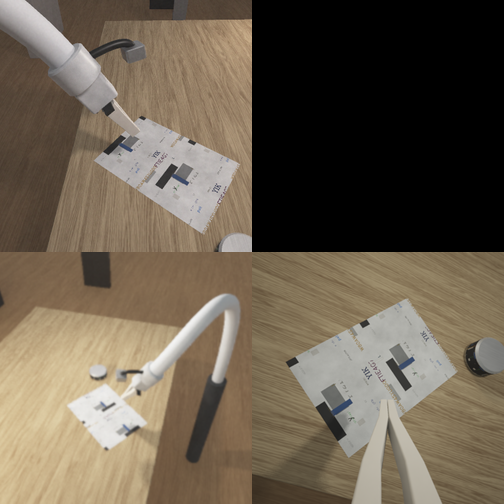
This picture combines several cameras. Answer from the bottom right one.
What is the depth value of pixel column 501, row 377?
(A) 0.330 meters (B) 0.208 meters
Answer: A
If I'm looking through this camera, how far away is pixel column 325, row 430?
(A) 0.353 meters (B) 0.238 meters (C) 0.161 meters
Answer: B
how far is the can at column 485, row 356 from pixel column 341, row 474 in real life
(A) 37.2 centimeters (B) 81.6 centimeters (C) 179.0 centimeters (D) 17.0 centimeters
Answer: A
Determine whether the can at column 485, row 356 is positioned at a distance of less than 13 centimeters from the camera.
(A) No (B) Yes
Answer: A
